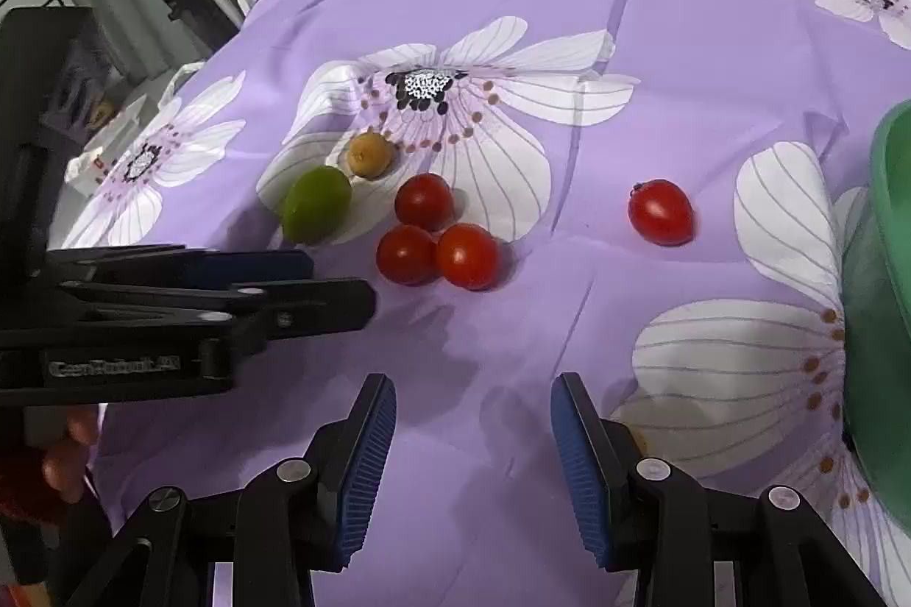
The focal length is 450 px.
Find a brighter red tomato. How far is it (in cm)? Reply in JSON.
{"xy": [469, 252], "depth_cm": 18.7}
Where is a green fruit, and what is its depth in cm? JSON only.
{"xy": [313, 210], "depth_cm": 22.1}
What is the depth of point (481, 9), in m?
0.357
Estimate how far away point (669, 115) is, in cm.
20.5
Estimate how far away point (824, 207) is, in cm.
14.8
